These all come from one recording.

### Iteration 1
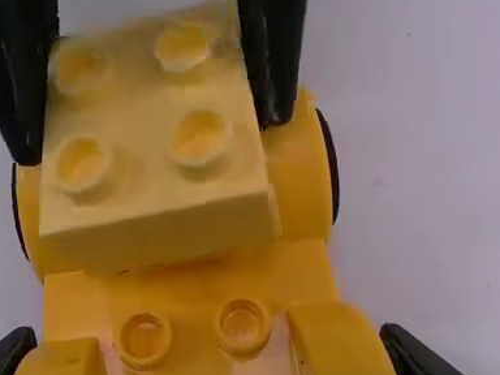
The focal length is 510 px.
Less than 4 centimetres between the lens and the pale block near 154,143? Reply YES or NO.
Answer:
NO.
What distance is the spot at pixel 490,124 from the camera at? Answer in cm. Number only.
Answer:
13.4
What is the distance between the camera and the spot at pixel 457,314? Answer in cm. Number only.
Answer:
11.1

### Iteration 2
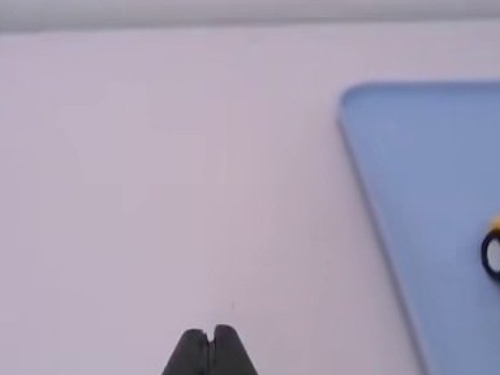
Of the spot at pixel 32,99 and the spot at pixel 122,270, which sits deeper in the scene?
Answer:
spot at pixel 32,99
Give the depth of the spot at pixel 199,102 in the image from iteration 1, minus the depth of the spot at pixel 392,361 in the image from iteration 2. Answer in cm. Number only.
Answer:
-19.2
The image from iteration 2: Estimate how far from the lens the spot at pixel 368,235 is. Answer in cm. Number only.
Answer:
32.6
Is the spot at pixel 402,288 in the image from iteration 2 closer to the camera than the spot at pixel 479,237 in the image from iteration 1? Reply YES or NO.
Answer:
NO.
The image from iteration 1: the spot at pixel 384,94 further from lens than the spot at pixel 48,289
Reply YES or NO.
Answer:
YES.
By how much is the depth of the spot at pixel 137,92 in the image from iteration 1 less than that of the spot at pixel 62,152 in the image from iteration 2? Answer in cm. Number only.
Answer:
29.6
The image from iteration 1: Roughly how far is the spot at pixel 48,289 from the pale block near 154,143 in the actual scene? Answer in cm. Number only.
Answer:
3.5
